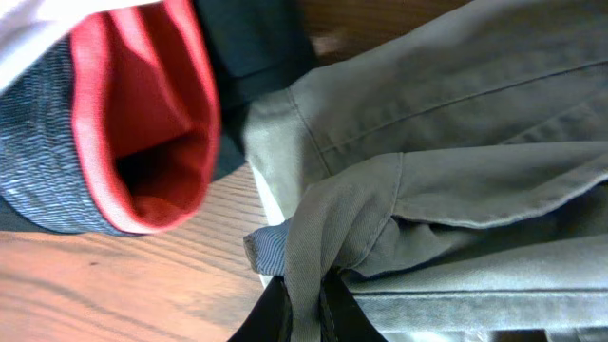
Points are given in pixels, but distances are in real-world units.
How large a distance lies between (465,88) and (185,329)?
10.03 inches

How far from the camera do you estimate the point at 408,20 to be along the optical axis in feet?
0.471

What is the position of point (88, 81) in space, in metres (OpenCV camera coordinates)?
(-0.056, -0.023, 0.078)

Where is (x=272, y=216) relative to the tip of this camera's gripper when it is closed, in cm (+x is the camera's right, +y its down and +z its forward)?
(-2.0, -0.7, 9.2)

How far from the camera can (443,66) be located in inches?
5.64

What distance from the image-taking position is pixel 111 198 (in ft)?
0.249

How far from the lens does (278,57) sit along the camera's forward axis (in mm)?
113

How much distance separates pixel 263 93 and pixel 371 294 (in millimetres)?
85

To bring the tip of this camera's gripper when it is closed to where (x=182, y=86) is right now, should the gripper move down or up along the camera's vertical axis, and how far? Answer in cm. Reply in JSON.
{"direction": "up", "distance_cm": 6.1}

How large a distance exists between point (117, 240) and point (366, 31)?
0.220 metres

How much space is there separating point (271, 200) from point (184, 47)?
3.97 inches

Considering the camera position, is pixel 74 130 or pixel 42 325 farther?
pixel 42 325

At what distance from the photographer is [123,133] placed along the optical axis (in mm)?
92

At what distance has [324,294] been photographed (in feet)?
0.239

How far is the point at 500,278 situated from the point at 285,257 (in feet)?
0.283

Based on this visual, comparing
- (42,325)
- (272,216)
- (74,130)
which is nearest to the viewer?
(74,130)

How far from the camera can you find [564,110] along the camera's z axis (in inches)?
5.45

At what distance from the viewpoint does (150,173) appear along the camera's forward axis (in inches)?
3.86

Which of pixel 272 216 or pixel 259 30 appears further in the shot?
pixel 272 216

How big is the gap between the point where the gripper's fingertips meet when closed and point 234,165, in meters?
0.074

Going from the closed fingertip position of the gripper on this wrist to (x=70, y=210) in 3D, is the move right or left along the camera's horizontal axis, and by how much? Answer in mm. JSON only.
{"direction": "left", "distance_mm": 62}

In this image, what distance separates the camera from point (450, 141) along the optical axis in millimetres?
152

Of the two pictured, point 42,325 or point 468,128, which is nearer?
point 468,128

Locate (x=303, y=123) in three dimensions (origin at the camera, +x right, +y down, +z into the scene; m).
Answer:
(-0.002, -0.025, 0.163)

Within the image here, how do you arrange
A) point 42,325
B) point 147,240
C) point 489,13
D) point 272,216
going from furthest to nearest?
1. point 42,325
2. point 147,240
3. point 272,216
4. point 489,13

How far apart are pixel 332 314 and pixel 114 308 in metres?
0.262

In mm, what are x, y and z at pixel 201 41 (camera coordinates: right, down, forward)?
(-35, -43, 101)
